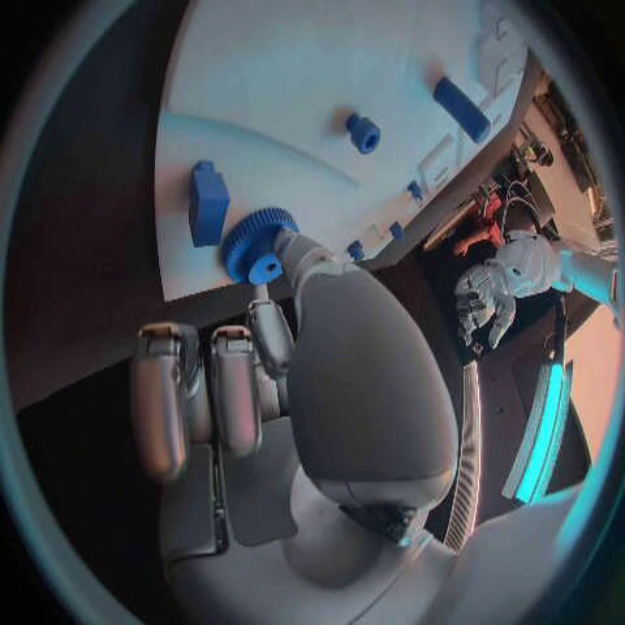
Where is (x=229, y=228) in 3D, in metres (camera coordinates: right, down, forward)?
(-0.051, -0.044, 0.103)

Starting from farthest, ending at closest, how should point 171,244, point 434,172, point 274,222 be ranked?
point 434,172, point 274,222, point 171,244

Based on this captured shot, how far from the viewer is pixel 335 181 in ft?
0.38

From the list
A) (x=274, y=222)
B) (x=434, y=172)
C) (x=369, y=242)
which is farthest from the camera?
(x=369, y=242)

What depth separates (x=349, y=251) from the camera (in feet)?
0.81

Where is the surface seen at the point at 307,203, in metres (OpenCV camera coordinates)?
(0.000, -0.067, 0.124)

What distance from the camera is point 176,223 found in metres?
0.07

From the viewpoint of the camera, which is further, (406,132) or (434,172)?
(434,172)

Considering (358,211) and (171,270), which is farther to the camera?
(358,211)

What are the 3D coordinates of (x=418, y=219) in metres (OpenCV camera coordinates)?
(0.251, -0.170, 0.332)

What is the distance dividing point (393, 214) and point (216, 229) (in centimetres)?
25.4

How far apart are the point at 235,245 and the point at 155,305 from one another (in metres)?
0.09

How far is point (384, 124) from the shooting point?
78 millimetres

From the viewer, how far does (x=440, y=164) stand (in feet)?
0.49

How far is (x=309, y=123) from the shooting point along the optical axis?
0.06m

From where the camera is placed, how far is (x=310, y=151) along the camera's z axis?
0.07 m

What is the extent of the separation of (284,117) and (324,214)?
97 millimetres

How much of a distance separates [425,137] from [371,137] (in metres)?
0.10

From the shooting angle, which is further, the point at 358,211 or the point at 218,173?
the point at 358,211

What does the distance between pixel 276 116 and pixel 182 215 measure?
2.44 inches

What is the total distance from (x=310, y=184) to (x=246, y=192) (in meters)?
0.04

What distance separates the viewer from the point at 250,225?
0.10 m

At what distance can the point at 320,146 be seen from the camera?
7.4 centimetres
